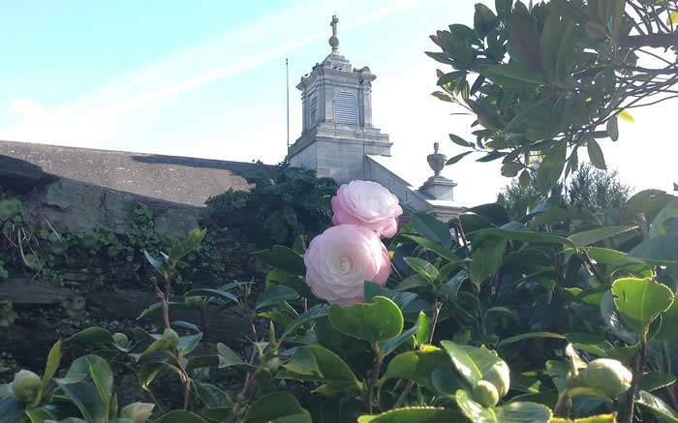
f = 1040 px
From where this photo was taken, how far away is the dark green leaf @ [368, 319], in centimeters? About 102.3 centimeters.
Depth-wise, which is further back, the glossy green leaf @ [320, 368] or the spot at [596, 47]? My answer is the spot at [596, 47].
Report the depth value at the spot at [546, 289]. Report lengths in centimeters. Depth: 120.9 centimeters.
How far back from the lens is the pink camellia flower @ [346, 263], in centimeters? 112.9 centimeters.
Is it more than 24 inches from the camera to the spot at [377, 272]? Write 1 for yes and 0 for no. 1
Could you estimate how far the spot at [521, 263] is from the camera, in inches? About 46.5 inches.
